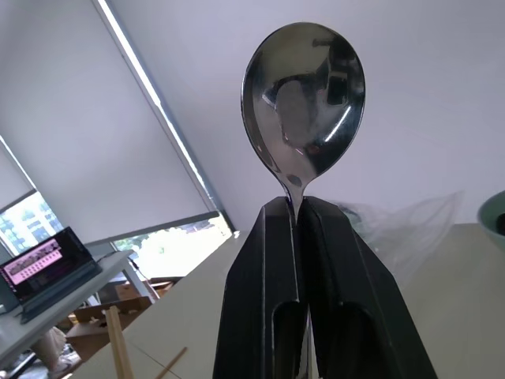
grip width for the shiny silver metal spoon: 4.2 cm
